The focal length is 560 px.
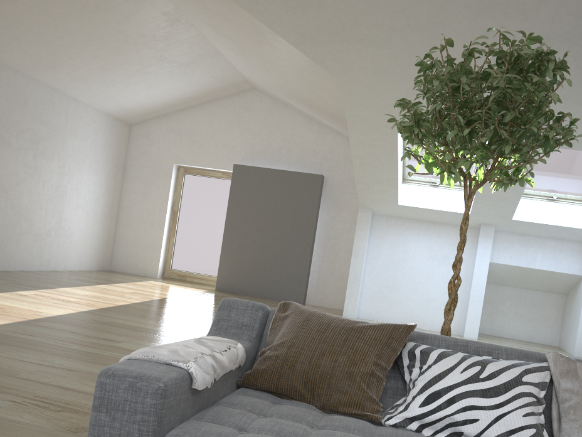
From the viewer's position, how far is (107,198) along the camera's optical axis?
1042 cm

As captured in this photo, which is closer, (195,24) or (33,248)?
(195,24)

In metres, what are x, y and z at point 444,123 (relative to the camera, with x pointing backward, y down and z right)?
(-2.35, -0.40, 0.65)

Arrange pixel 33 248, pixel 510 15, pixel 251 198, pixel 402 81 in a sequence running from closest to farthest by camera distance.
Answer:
pixel 510 15
pixel 402 81
pixel 33 248
pixel 251 198

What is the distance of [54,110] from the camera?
29.1 feet

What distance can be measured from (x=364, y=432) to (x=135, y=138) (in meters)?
9.94

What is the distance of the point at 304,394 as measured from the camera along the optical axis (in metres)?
1.87

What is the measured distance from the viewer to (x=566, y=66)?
222 cm

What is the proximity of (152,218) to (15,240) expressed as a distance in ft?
8.82

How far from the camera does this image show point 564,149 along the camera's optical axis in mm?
6756

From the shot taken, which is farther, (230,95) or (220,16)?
(230,95)

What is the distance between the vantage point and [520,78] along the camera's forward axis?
2279mm

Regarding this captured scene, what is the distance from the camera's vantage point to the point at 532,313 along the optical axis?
28.7 ft

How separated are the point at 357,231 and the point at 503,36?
6.23 m

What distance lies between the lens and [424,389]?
69.4 inches

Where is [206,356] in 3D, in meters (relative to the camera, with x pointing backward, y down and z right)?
(-1.67, 0.42, -0.26)

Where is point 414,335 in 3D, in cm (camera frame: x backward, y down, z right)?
(-209, 45, 47)

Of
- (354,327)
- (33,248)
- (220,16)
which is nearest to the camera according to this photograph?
(354,327)

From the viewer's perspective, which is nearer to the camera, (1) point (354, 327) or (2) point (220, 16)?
(1) point (354, 327)

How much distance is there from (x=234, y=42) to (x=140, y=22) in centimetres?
124

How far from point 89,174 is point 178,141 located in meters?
1.69

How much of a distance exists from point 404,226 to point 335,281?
5.70 ft

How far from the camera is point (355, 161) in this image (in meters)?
7.45
